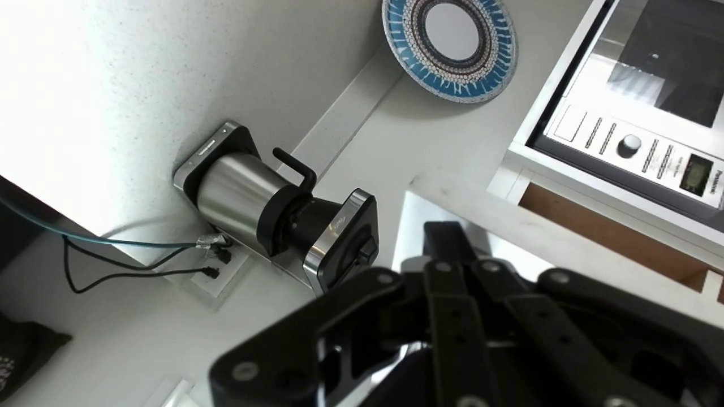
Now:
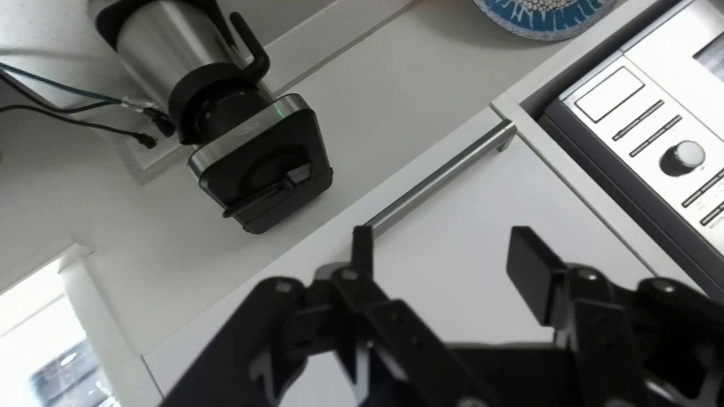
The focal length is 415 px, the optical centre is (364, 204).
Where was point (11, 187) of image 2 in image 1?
[95, 357]
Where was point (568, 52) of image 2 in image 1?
[536, 106]
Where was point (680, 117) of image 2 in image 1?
[615, 124]
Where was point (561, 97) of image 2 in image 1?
[544, 133]
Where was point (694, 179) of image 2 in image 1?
[641, 155]
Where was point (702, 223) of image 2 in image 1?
[658, 177]
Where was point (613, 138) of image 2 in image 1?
[585, 147]
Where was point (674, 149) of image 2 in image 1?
[622, 142]
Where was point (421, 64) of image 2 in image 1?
[402, 143]
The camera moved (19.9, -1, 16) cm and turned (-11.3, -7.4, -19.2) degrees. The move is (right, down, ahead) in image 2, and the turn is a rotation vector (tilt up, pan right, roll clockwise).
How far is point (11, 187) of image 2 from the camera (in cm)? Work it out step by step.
Match in image 1: (95, 357)
Lens distortion: small
Corrected for the turn = (95, 357) rotated by (11.3, 7.4, 19.2) degrees = (153, 186)
Shift in x = 153 − 11 = 142 px
Pixels from centre = 153 − 364 = -211 px
Depth = (focal length × move right − pixels from centre × move ahead) / shift = (415 × 19.9 − (-211) × 16) / 142 = (8258.5 − (-3376)) / 142 = 11634.5 / 142 = 81.9 cm
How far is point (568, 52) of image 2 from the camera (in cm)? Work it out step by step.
Match in image 1: (536, 106)
Lens distortion: small
Corrected for the turn = (536, 106) rotated by (11.3, 7.4, 19.2) degrees = (655, 87)
Shift in x = 655 − 568 = 87 px
Pixels from centre = 655 − 364 = 291 px
Depth = (focal length × move right − pixels from centre × move ahead) / shift = (415 × 19.9 − 291 × 16) / 87 = (8258.5 − 4656) / 87 = 3602.5 / 87 = 41.4 cm
